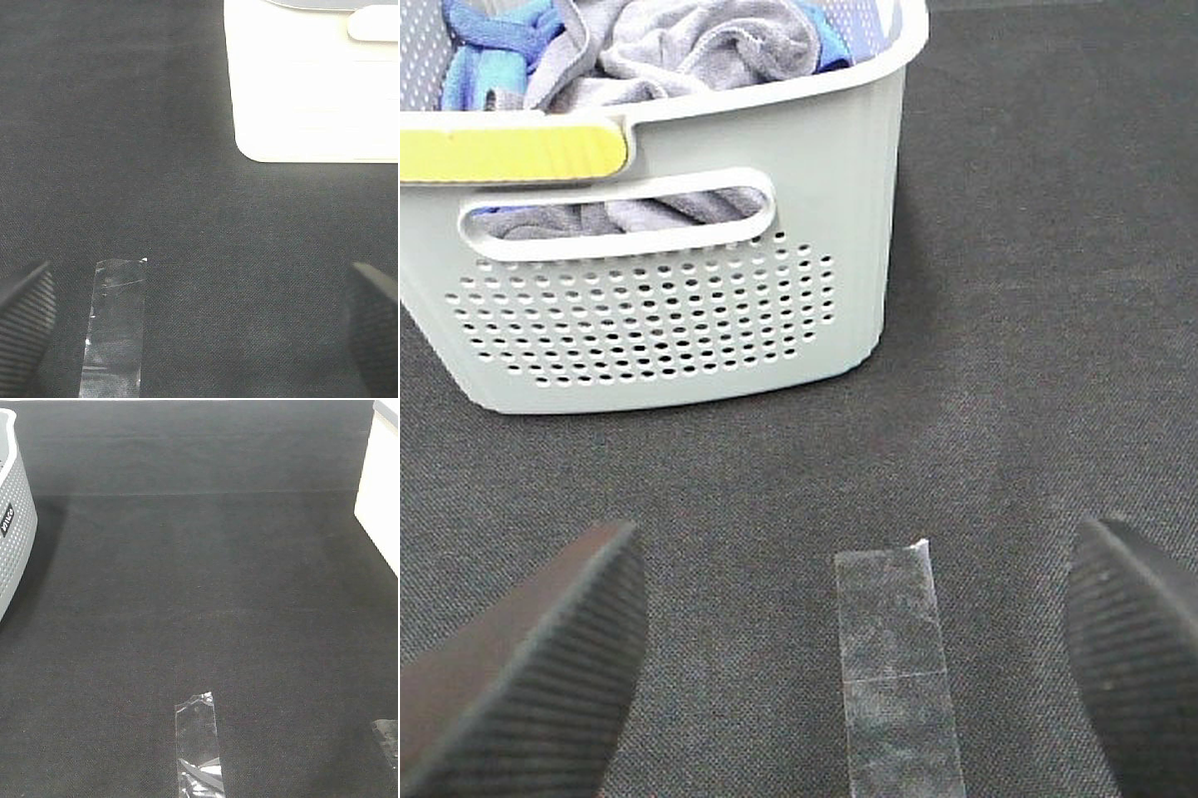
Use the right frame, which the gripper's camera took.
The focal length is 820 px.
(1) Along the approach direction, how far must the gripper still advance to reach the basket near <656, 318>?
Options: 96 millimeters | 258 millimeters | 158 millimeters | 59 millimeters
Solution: 258 millimeters
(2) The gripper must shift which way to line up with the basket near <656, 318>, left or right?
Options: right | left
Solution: left
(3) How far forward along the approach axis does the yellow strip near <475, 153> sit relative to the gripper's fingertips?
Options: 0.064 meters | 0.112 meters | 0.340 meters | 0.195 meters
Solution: 0.195 meters
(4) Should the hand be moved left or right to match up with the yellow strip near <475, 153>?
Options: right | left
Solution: left
